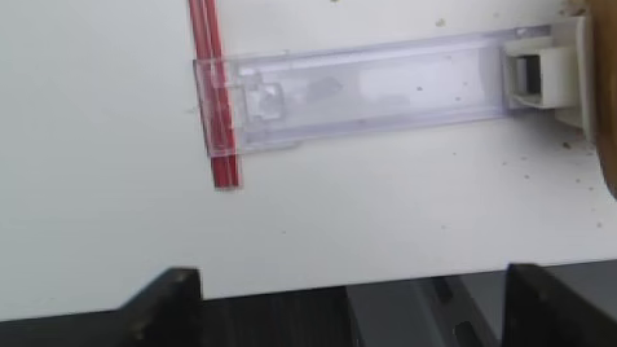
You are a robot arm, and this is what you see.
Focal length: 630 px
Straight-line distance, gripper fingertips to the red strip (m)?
0.159
